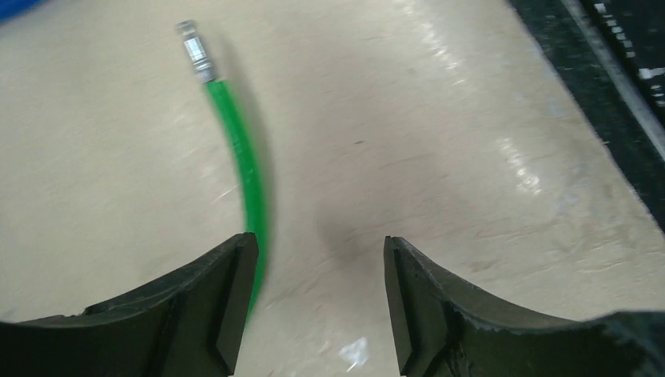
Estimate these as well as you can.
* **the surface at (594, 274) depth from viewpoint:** 7.4 in
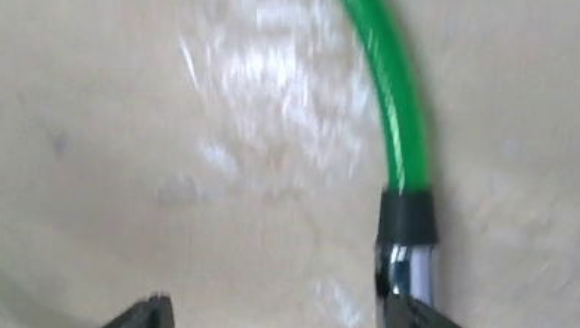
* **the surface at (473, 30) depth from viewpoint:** 8.4 in
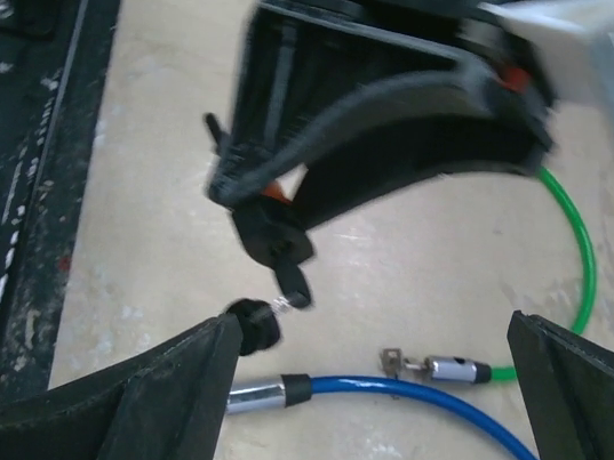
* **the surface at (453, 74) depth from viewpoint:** 5.3 in
